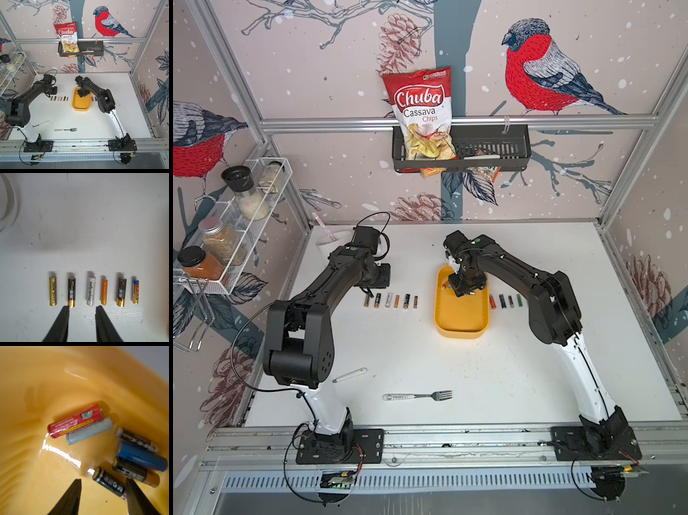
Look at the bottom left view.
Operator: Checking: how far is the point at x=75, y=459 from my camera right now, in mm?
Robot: 101
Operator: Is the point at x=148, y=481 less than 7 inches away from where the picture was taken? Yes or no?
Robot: yes
